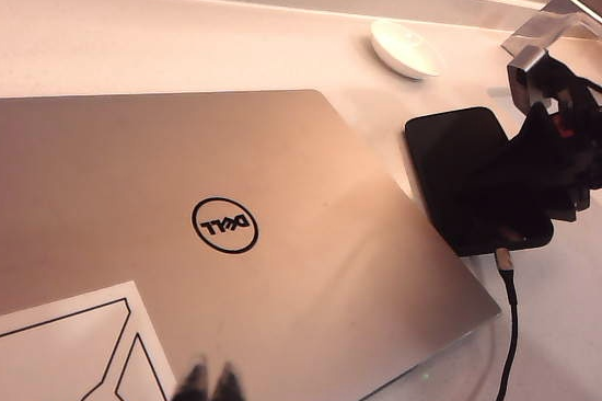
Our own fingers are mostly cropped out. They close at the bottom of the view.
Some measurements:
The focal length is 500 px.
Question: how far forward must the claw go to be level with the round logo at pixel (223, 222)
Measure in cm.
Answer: About 17.4 centimeters

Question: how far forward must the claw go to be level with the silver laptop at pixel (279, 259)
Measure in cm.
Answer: About 16.3 centimeters

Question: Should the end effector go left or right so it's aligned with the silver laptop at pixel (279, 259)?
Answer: Right

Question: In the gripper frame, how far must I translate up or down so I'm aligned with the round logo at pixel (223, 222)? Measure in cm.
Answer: 7.9 centimeters down

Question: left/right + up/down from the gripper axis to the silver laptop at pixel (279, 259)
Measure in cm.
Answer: 1.8 centimeters to the right, 9.6 centimeters down

